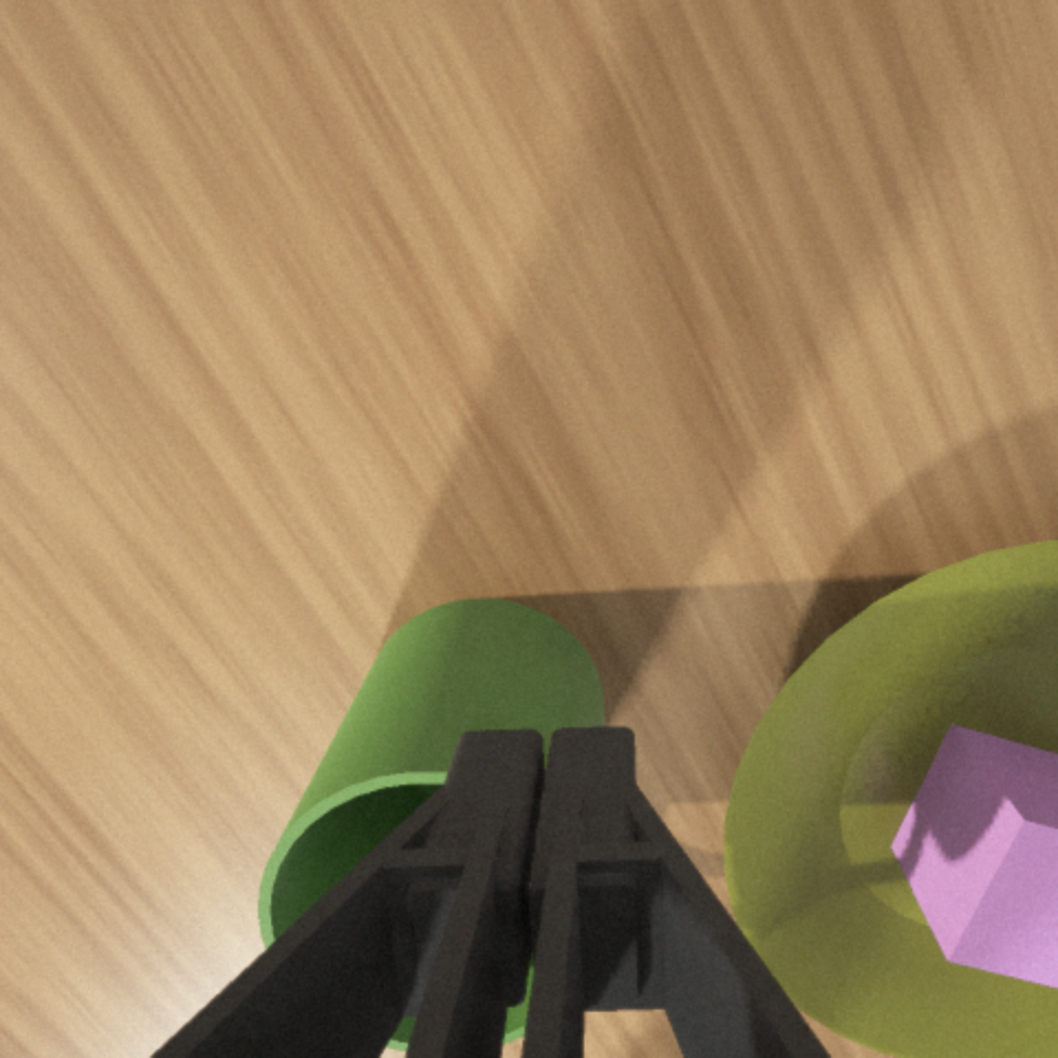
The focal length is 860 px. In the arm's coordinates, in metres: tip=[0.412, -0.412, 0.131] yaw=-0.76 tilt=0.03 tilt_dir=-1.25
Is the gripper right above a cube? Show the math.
Cube: pixel (1030, 862)
Where the gripper would land: (578, 438)
Offset right in the image ≈ 0.136 m
Offset up in the image ≈ -0.129 m
Image right, in the arm's axes = (cos(yaw), sin(yaw)) = (cos(-0.76), sin(-0.76)) = (0.725, -0.689)
Image up, in the arm's axes = (-sin(yaw), cos(yaw)) = (0.689, 0.725)
Move = offset right × image right + offset up × image up = 0.136 × (0.725, -0.689) + (-0.129) × (0.689, 0.725) = (0.010, -0.187) m
Goal = tip + move = (0.412, -0.412) + (0.010, -0.187) = (0.422, -0.599) m
Distance to move = √(0.010² + (-0.187)²) = 0.187 m
Lined up (within 0.02 m)? 0.187 ≥ 0.02, so no
